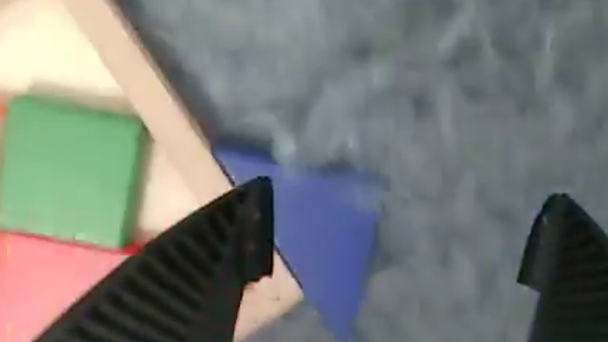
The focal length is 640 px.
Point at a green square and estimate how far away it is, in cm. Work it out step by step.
Pixel: (70, 159)
Edge pixels: (1, 160), (139, 183)
Size in the image = sqrt((139 - 1)^2 + (183 - 160)^2) = 140 px
True size ≈ 3.9 cm
Depth = focal length * true size / size in the image = 640 * 3.9 / 140 = 17.8 cm
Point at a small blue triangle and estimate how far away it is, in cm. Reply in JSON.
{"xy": [326, 223], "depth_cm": 18.8}
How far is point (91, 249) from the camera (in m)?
0.186
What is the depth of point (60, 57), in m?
0.182
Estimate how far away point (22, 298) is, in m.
0.187
